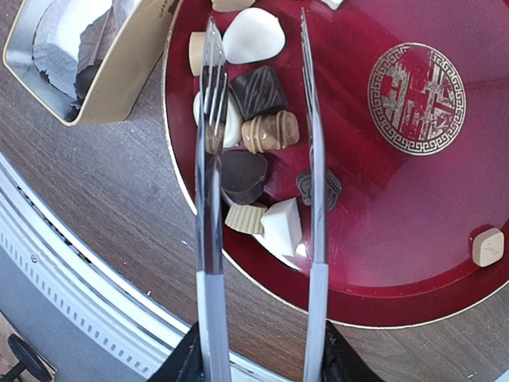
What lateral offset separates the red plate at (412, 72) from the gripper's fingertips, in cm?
Best guess: 9.1 cm right.
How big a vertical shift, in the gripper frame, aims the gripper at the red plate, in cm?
Around 9.8 cm up, I think.
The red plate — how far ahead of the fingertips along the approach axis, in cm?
8.9 cm more.
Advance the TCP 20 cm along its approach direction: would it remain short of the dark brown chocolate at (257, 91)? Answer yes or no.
No.
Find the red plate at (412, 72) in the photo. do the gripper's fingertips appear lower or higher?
In the photo, the gripper's fingertips appear lower than the red plate at (412, 72).
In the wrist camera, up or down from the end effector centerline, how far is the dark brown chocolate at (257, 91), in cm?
Just 7.9 cm up.
